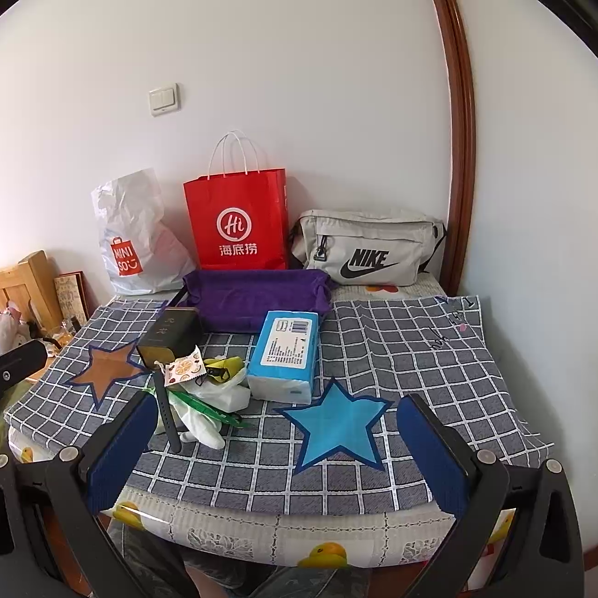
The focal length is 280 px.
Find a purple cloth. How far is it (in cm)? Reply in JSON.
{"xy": [232, 300], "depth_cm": 66.1}
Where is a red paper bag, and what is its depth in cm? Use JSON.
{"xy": [237, 210], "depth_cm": 63.7}
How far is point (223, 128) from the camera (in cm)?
63.2
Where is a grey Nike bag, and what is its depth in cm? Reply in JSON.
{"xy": [359, 248], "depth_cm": 63.7}
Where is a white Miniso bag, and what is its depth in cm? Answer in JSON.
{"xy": [145, 258], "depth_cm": 63.2}
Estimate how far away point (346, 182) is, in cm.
69.4
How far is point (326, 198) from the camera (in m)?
0.72
